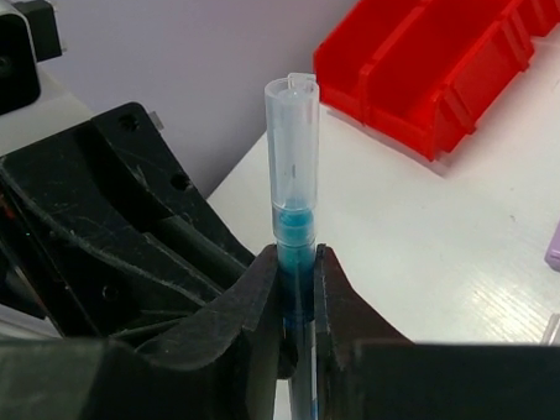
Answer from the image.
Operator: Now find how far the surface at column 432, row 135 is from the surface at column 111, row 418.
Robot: Estimated: 46.4 centimetres.
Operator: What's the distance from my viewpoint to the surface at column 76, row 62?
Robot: Around 64.9 centimetres.
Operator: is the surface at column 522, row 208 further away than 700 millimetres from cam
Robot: no
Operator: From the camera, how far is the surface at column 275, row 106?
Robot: I'd estimate 10.1 centimetres.
